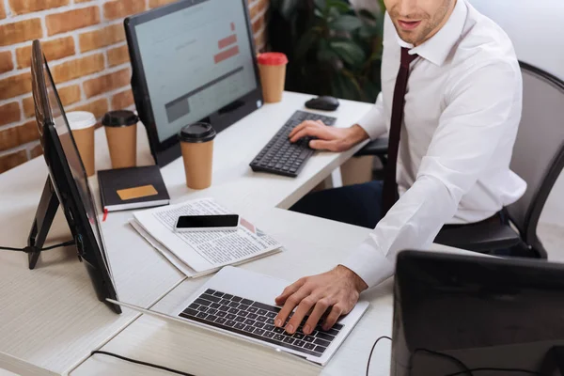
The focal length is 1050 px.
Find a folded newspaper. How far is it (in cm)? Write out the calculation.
Position in the image: (201, 242)
Endpoints: (130, 223), (278, 251)
Size in pixels = sqrt((278 - 130)^2 + (251 - 223)^2) = 151 px
Real size ≈ 26.0 cm
Depth = focal length * real size / size in pixels = 1050 * 26.0 / 151 = 180.8 cm
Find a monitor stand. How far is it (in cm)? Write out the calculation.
Position in the image: (41, 223)
Endpoints: (29, 268), (50, 177)
Size in pixels = sqrt((50 - 29)^2 + (268 - 177)^2) = 93 px
Real size ≈ 15.6 cm
Depth = focal length * real size / size in pixels = 1050 * 15.6 / 93 = 176.1 cm
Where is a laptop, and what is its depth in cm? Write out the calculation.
Position in the image: (256, 315)
Endpoints: (109, 300), (346, 337)
Size in pixels = sqrt((346 - 109)^2 + (337 - 300)^2) = 240 px
Real size ≈ 36.8 cm
Depth = focal length * real size / size in pixels = 1050 * 36.8 / 240 = 161.0 cm
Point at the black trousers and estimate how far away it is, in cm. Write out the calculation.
Position in the image: (357, 205)
Endpoints: (291, 207), (506, 220)
Size in pixels = sqrt((506 - 291)^2 + (220 - 207)^2) = 215 px
Real size ≈ 46.9 cm
Depth = focal length * real size / size in pixels = 1050 * 46.9 / 215 = 229.0 cm
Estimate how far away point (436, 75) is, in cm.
199.9
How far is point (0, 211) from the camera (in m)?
1.92
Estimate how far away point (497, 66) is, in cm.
185.9
